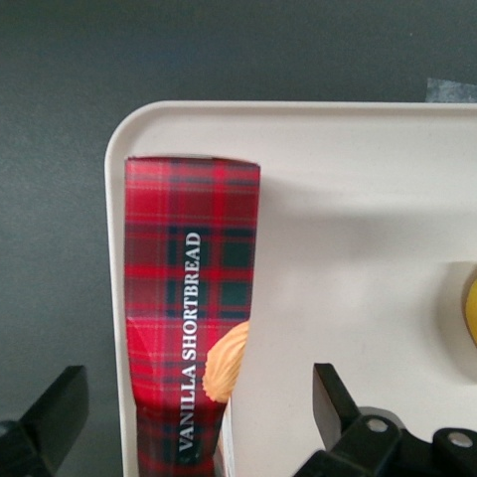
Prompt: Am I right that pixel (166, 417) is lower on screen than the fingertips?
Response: Yes.

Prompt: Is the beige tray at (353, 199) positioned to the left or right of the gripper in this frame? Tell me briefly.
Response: Relative to my fingers, the beige tray at (353, 199) is on my right.

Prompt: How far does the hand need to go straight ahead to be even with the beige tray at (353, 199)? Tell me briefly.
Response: The approach depth from the fingertips to the beige tray at (353, 199) is about 2.9in.

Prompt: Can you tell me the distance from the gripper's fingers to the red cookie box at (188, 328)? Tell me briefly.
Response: From the fingertips, the distance to the red cookie box at (188, 328) comes to 2.0in.

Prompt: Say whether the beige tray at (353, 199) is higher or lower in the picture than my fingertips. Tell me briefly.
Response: The beige tray at (353, 199) is higher in the picture.

